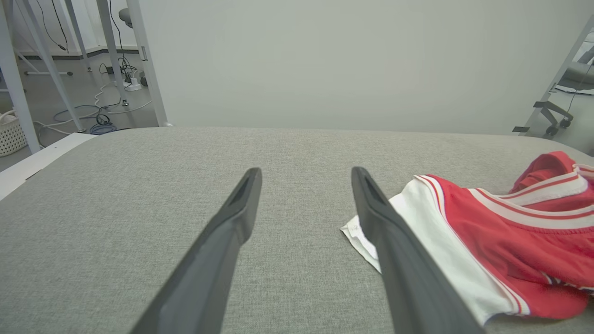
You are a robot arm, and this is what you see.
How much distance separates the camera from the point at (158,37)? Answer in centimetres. About 54.4 centimetres.
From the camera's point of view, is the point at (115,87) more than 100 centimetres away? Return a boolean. True
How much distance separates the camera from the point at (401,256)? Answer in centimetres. About 6.3 centimetres.
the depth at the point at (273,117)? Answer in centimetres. About 67.4 centimetres.
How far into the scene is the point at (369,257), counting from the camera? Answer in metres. About 0.210 metres.
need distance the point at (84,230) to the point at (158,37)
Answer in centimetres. About 51.0 centimetres.
